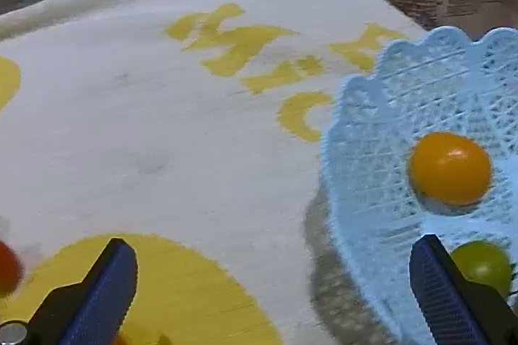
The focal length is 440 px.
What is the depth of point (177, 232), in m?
0.22
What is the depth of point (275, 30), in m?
0.32
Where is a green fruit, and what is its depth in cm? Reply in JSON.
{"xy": [483, 262], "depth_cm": 16.0}
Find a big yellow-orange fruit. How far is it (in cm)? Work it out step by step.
Location: (450, 168)
Opposite edges: (440, 200), (461, 136)
Span in the image = √((461 - 440)² + (200 - 136)²) = 67 px
True span ≈ 3.3 cm
Depth = focal length × true span / span in the image = 440 × 3.3 / 67 = 21.7 cm
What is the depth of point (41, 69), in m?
0.33
